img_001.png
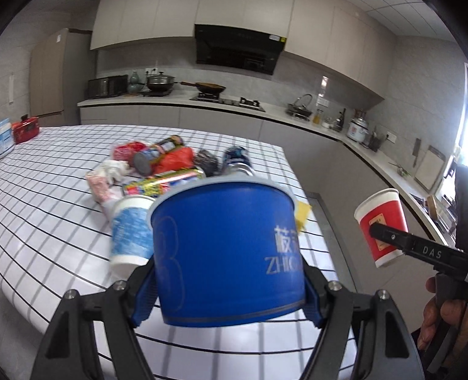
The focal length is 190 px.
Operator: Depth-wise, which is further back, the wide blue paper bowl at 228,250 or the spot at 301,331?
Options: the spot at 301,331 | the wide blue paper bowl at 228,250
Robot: the spot at 301,331
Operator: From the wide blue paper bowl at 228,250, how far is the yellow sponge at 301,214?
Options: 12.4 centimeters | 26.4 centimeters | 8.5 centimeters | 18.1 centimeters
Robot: 26.4 centimeters
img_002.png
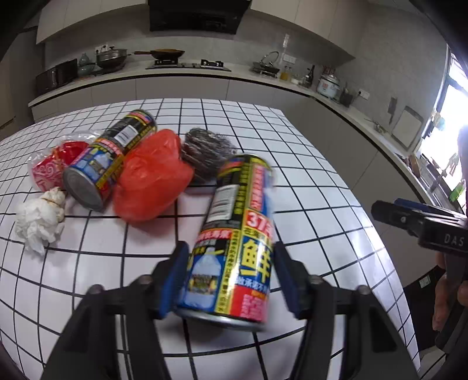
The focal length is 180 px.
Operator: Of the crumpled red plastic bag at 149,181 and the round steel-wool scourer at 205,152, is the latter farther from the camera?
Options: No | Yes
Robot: Yes
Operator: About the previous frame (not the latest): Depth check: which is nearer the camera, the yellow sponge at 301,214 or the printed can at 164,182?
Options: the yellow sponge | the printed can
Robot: the printed can
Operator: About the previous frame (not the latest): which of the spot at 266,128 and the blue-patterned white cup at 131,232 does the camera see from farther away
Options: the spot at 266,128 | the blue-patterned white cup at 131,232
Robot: the spot at 266,128
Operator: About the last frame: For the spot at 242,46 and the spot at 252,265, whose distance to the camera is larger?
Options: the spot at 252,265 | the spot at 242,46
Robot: the spot at 242,46
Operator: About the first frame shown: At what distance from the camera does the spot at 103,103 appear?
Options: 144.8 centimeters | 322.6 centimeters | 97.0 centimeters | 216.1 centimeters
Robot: 144.8 centimeters
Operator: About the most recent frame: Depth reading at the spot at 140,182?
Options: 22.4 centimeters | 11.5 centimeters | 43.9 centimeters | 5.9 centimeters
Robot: 11.5 centimeters
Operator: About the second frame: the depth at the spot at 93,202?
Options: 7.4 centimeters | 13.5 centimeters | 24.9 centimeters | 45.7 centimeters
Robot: 13.5 centimeters
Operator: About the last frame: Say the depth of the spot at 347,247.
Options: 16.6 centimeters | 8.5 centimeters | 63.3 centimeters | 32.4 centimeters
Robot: 16.6 centimeters
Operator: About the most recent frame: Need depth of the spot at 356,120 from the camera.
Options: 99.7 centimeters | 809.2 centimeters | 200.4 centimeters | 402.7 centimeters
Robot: 99.7 centimeters
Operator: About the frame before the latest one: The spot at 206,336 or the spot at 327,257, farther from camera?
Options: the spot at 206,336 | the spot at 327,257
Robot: the spot at 327,257
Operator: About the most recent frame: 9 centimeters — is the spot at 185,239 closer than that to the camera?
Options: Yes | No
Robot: No
